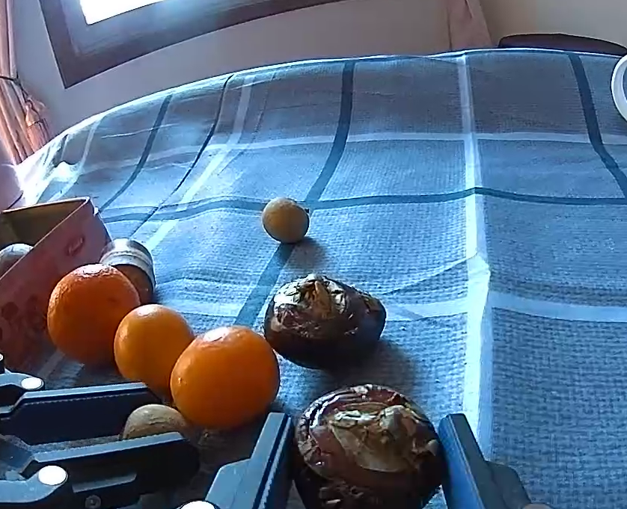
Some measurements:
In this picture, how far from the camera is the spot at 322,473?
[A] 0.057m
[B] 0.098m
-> [B] 0.098m
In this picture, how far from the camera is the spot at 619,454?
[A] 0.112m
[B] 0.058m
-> [A] 0.112m
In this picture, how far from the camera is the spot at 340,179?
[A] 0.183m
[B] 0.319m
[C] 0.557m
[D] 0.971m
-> [B] 0.319m
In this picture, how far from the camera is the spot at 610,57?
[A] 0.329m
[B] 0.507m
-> [A] 0.329m
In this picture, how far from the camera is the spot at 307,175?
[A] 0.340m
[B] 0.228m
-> [A] 0.340m
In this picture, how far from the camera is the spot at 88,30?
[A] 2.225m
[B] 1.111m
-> [B] 1.111m
